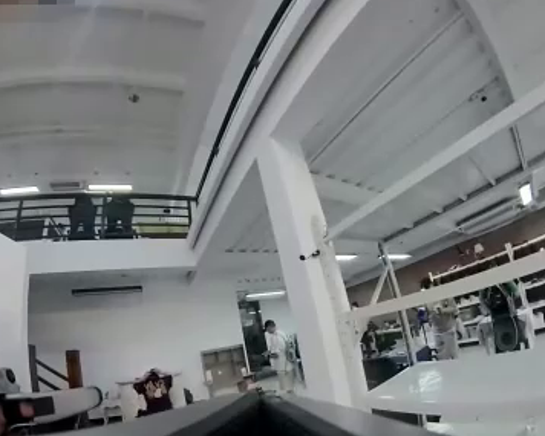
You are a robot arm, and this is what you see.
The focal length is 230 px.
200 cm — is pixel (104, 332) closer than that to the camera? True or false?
False
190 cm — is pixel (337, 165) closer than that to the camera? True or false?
False
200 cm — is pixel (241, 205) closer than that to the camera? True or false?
False
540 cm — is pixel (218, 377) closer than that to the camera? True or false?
True
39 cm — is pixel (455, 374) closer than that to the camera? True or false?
False
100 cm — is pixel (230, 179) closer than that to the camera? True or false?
False
